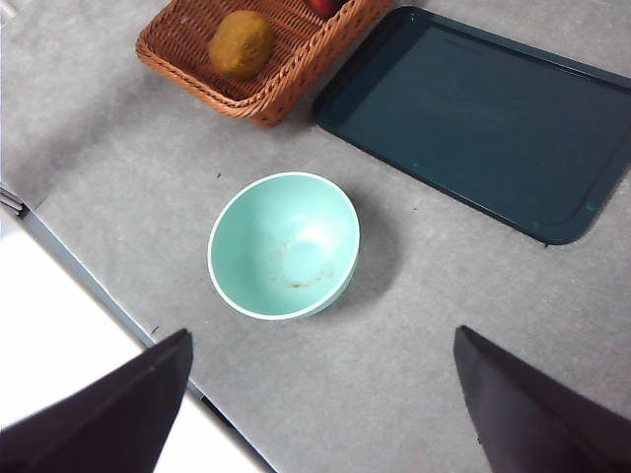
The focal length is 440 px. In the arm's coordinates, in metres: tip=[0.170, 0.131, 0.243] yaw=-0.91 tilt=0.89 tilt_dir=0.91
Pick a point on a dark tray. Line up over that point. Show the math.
Dark tray: pixel (516, 128)
Spot straight below the gripper: (410, 421)
Gap right in the image ≈ 0.107 m
Gap up in the image ≈ 0.229 m
Image right, in the arm's axes = (cos(yaw), sin(yaw)) = (cos(-0.91), sin(-0.91)) = (0.614, -0.790)
Image up, in the arm's axes = (-sin(yaw), cos(yaw)) = (0.790, 0.614)
Move = gap right × image right + gap up × image up = 0.107 × (0.614, -0.790) + 0.229 × (0.790, 0.614) = (0.247, 0.056) m
Target = tip + move = (0.170, 0.131) + (0.247, 0.056) = (0.417, 0.187) m
Distance to move = √(0.247² + 0.056²) = 0.253 m
Lined up already (within 0.02 m)? 0.253 ≥ 0.02, so no
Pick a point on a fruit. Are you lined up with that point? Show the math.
Fruit: pixel (242, 43)
Spot straight below the gripper: (410, 421)
Gap right in the image ≈ -0.129 m
Gap up in the image ≈ 0.337 m
Image right, in the arm's axes = (cos(yaw), sin(yaw)) = (cos(-0.91), sin(-0.91)) = (0.614, -0.790)
Image up, in the arm's axes = (-sin(yaw), cos(yaw)) = (0.790, 0.614)
Move = gap right × image right + gap up × image up = -0.129 × (0.614, -0.790) + 0.337 × (0.790, 0.614) = (0.187, 0.309) m
Target = tip + move = (0.170, 0.131) + (0.187, 0.309) = (0.357, 0.440) m
Distance to move = √(0.187² + 0.309²) = 0.361 m
Lined up (within 0.02 m)? 0.361 ≥ 0.02, so no
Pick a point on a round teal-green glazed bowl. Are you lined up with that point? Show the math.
Round teal-green glazed bowl: pixel (283, 245)
Spot straight below the gripper: (410, 421)
Gap right in the image ≈ -0.099 m
Gap up in the image ≈ 0.144 m
Image right, in the arm's axes = (cos(yaw), sin(yaw)) = (cos(-0.91), sin(-0.91)) = (0.614, -0.790)
Image up, in the arm's axes = (-sin(yaw), cos(yaw)) = (0.790, 0.614)
Move = gap right × image right + gap up × image up = -0.099 × (0.614, -0.790) + 0.144 × (0.790, 0.614) = (0.053, 0.167) m
Target = tip + move = (0.170, 0.131) + (0.053, 0.167) = (0.223, 0.298) m
Distance to move = √(0.053² + 0.167²) = 0.175 m
Lined up (within 0.02 m)? 0.175 ≥ 0.02, so no
